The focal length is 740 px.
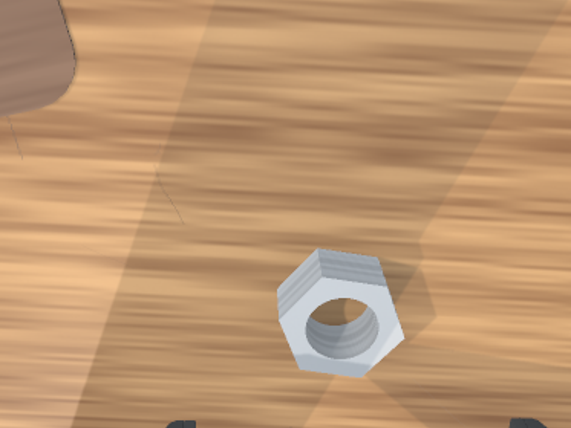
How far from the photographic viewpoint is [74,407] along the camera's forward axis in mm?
196

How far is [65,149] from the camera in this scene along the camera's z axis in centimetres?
16.4

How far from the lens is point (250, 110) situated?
6.36 inches

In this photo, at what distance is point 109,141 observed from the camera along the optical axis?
163 mm

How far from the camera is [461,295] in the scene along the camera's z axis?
7.29 inches

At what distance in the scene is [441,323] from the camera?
0.19 meters
